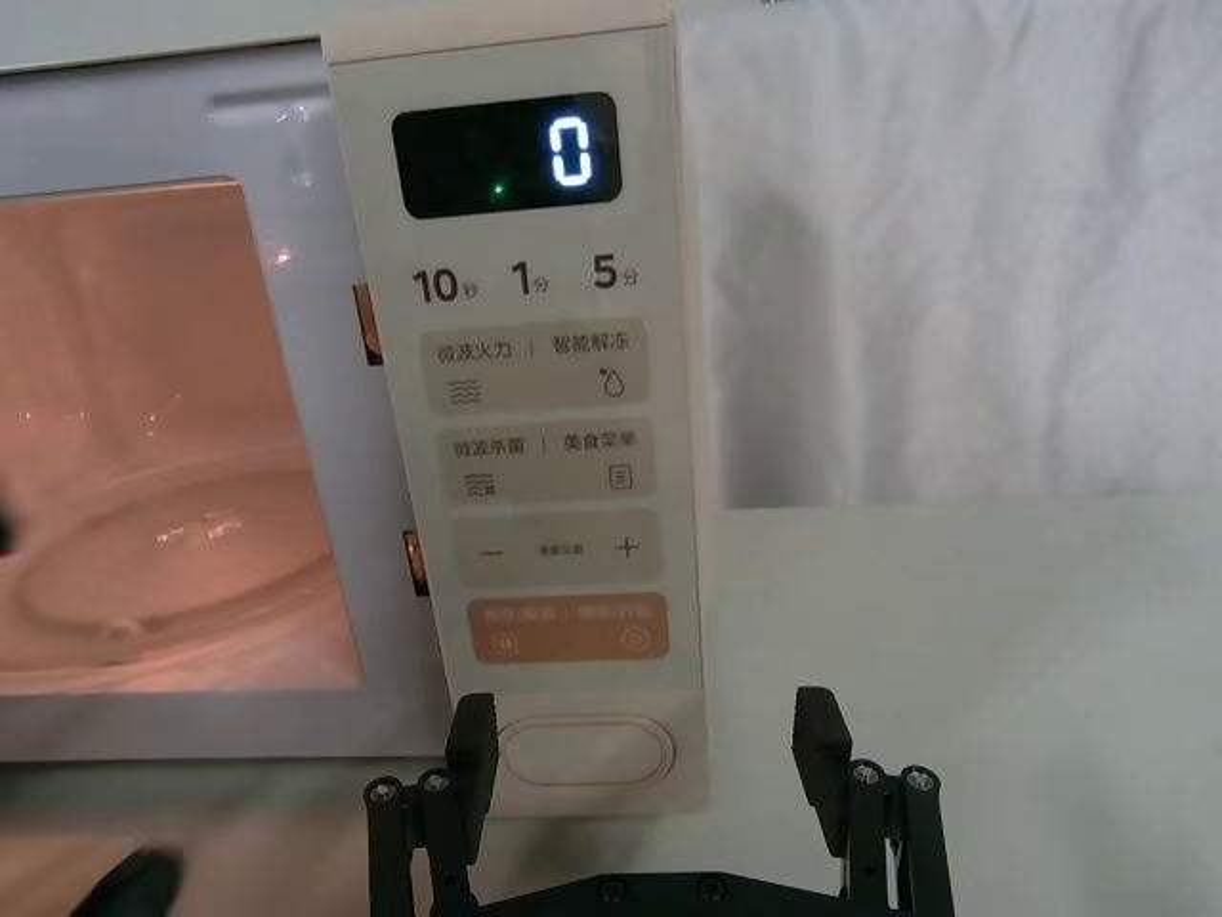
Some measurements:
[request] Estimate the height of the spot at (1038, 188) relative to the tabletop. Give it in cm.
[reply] It's 17.8 centimeters up.
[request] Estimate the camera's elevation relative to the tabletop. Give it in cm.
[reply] It's 21.8 centimeters up.
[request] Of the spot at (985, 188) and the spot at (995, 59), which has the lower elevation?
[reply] It's the spot at (985, 188).
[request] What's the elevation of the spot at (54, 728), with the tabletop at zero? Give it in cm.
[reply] Its height is 2.7 centimeters.
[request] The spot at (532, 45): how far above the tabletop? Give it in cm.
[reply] Its height is 24.2 centimeters.
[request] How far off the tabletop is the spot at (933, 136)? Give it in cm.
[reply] It's 21.4 centimeters up.
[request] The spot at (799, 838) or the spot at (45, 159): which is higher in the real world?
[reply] It's the spot at (45, 159).
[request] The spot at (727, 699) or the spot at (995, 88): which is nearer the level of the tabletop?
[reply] The spot at (727, 699) is lower.
